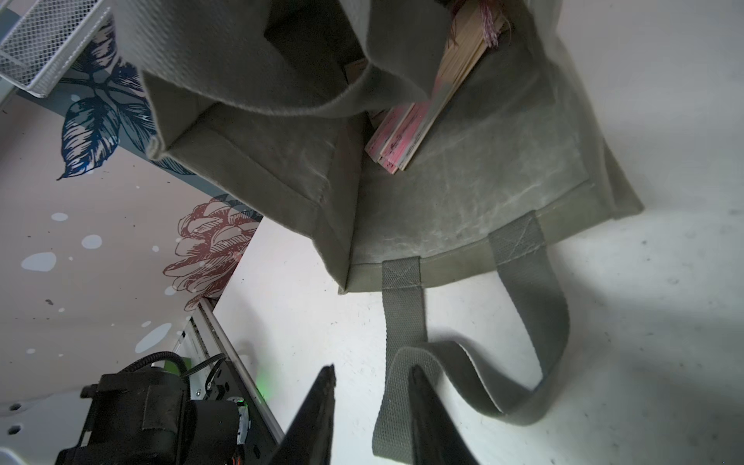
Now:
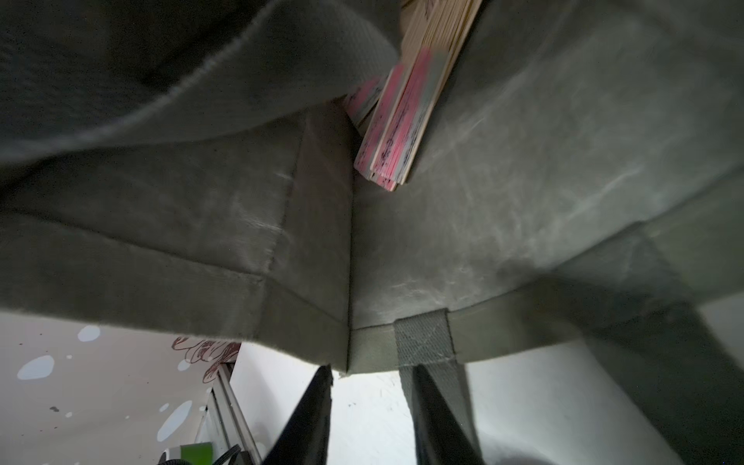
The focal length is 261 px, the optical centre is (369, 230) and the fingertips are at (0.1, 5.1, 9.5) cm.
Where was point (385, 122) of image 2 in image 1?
[397, 122]
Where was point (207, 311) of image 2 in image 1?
[289, 213]
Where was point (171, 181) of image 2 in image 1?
[273, 131]
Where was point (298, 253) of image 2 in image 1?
[332, 198]
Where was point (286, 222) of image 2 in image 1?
[329, 175]
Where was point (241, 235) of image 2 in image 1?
[305, 175]
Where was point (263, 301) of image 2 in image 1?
[316, 218]
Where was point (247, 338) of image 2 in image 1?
[308, 235]
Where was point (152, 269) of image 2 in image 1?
[265, 180]
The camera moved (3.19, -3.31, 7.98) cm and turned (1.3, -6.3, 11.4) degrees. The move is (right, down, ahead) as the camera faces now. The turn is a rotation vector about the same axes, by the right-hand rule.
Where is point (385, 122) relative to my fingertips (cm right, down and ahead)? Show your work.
Match in image 1: (397, 122)
Lens distortion: small, but non-square pixels can throw off triangulation
Estimated depth ≈ 24.9 cm
Right of the camera ≈ 1.5 cm
Down from the camera ≈ -9.6 cm
Offset = (right, down, depth) − fingertips = (1.5, -9.6, 24.9) − (0.1, 5.1, 9.5) = (1.4, -14.7, 15.4) cm
Between the fingers? no
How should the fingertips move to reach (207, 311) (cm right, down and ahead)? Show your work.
Match in image 1: (289, 213)
Lens distortion: small
With the camera's turn undone = (289, 213) rotated by (-1.3, 6.3, -11.4) degrees = (318, 232)
Shift in x = 318 − 207 = 111 px
Pixels from centre = 318 − 369 = -51 px
Depth = (focal length × move right − pixels from centre × move ahead) ÷ shift = (261 × 3.19 − (-51) × 7.98) ÷ 111 = (832.59 − (-406.98)) ÷ 111 = 1239.57 ÷ 111 = 11.2 cm
Right of the camera ≈ -6.9 cm
Down from the camera ≈ 3.3 cm
Offset = (right, down, depth) − fingertips = (-6.9, 3.3, 11.2) − (0.1, 5.1, 9.5) = (-7.0, -1.8, 1.7) cm
Between the fingers? no
